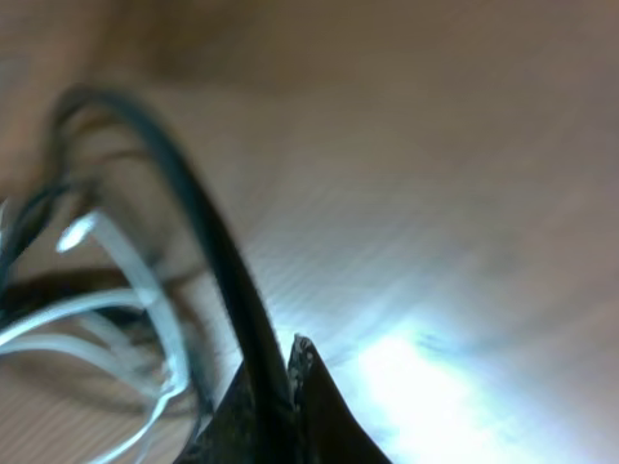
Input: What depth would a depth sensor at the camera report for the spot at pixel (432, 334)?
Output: About 220 millimeters.
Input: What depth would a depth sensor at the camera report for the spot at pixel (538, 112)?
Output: About 198 millimeters.
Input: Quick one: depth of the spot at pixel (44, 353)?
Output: About 202 millimeters.
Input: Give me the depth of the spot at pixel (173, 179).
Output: About 188 millimeters.
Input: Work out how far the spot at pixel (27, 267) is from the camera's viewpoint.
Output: About 190 millimeters.
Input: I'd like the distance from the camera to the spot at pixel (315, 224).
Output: About 200 millimeters.
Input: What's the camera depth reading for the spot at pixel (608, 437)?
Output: About 247 millimeters.
